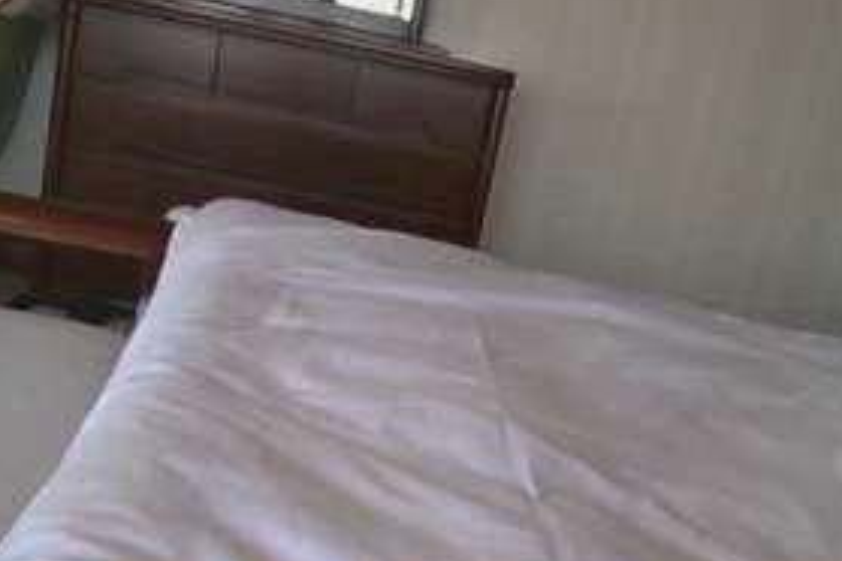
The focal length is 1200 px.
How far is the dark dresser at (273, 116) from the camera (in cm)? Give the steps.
Real span ≈ 113.4 cm
Endpoints: (55, 93), (500, 141)
Span in pixels = √((500 - 55)² + (141 - 93)²) = 448 px
Distance from the camera = focal length · real span / span in pixels = 1200 · 113.4 / 448 = 303.8 cm
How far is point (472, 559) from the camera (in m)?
0.67
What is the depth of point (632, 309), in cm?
150.9
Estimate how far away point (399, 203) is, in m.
3.12
